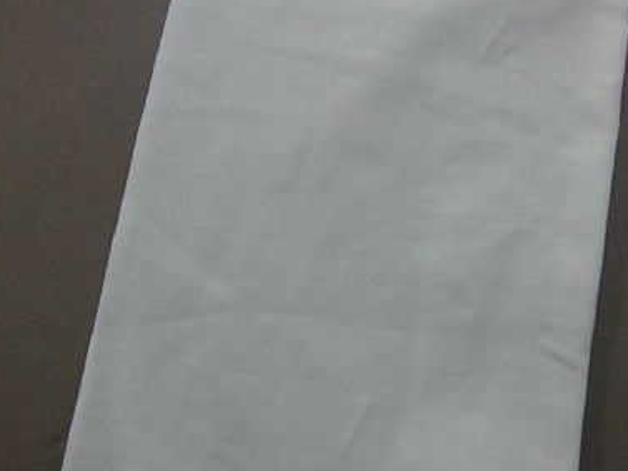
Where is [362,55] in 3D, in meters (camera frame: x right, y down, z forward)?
(0.013, -0.049, 0.211)

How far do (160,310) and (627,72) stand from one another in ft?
0.46

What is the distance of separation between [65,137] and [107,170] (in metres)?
0.02

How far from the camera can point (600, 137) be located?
7.84 inches

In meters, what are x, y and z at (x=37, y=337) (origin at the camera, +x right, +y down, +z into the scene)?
(-0.071, 0.026, 0.203)

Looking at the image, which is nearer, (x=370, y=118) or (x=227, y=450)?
(x=227, y=450)

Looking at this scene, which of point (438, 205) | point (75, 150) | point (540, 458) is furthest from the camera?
point (75, 150)

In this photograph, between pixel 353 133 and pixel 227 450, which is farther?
pixel 353 133

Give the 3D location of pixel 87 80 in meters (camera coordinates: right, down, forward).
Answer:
(-0.064, -0.044, 0.227)

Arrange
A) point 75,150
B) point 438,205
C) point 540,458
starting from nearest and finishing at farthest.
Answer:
point 540,458 → point 438,205 → point 75,150

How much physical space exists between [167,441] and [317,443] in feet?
0.12

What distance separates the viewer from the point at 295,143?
20.6 centimetres

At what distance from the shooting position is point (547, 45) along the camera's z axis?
0.21m

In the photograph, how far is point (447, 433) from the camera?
17.9 cm

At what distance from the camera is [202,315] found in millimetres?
195

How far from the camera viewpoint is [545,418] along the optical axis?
17.8 centimetres

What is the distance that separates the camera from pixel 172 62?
0.726 feet

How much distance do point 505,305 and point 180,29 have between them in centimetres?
11.9

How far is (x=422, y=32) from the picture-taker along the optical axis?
211 mm

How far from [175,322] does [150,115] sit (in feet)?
0.20

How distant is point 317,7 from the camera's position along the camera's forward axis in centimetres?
21.9

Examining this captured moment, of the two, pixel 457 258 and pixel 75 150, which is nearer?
pixel 457 258
